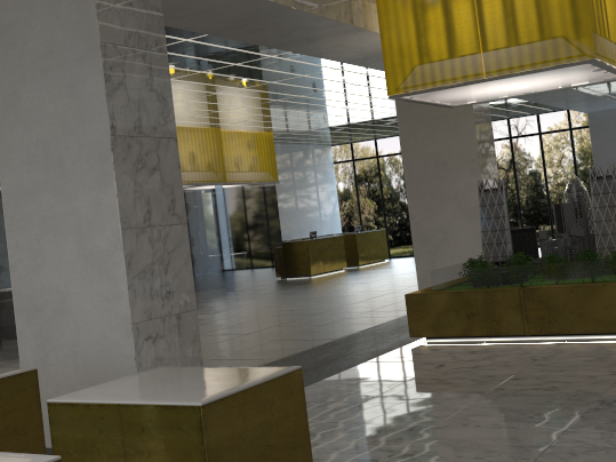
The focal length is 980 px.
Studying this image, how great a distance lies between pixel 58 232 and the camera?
10.5m

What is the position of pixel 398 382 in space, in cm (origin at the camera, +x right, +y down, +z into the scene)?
(111, 200, 1377)

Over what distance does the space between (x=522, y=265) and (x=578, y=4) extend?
414 cm

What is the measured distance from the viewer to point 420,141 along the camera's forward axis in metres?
23.2

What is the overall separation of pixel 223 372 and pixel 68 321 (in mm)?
3451

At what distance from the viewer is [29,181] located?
34.9 feet

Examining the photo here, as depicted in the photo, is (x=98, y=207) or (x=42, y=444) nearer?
(x=42, y=444)

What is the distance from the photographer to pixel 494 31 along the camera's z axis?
16546 millimetres

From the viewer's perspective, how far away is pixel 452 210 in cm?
2305

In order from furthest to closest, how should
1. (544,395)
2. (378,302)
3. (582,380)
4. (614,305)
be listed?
(378,302)
(614,305)
(582,380)
(544,395)

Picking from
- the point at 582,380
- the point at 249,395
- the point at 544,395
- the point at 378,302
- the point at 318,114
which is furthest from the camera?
the point at 318,114

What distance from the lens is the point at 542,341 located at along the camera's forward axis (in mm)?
16844

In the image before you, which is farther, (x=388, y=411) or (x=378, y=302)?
(x=378, y=302)

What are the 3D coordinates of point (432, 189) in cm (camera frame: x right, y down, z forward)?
(261, -93, 2319)

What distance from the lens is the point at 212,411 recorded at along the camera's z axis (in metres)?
6.44

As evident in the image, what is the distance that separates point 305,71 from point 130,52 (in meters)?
14.4

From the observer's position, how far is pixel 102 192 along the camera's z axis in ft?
33.6

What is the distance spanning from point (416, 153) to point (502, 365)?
367 inches

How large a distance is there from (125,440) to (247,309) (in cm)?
2102

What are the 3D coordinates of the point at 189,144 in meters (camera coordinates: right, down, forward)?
(-3.94, -2.93, 33.36)

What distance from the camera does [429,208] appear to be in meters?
23.2

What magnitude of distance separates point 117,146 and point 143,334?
2.02 m

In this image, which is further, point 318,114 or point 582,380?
point 318,114
